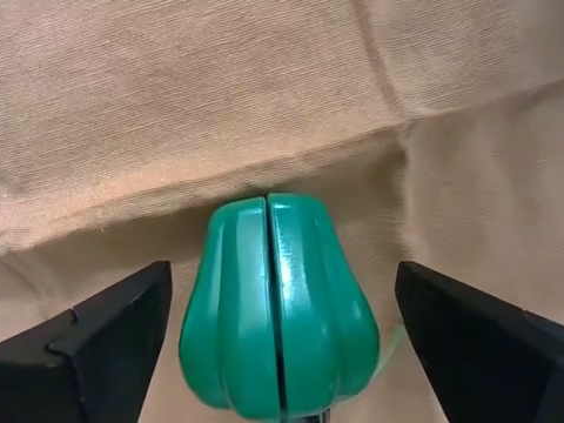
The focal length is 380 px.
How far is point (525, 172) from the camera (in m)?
0.113
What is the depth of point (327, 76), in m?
0.105
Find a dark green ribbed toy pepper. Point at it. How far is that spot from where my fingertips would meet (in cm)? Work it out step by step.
Where the fingertips would meet: at (292, 281), depth ~ 11.0 cm
Dark green ribbed toy pepper: at (280, 341), depth ~ 8.2 cm
Forward = object depth - fingertip depth = 8.2 - 11.0 = -2.8 cm
Right of the fingertips ~ -0.5 cm
Down from the fingertips ~ 0.8 cm
Distance = sqrt(forward**2 + right**2 + down**2) = sqrt((-2.8)**2 + (-0.5)**2 + 0.8**2) = 3.0 cm
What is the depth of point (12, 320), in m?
0.117
